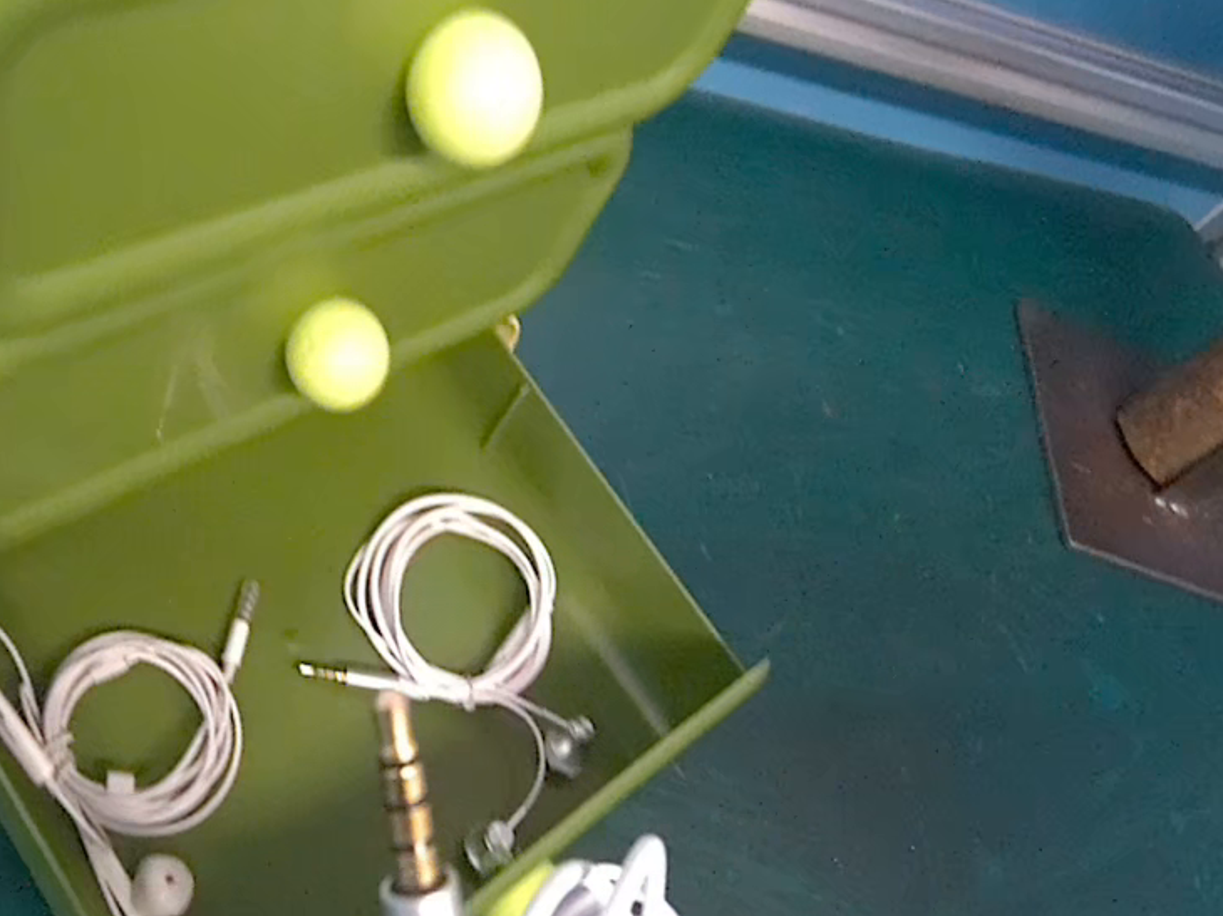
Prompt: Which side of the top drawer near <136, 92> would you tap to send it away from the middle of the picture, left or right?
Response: Right.

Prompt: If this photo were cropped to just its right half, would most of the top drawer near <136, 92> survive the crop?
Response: No.

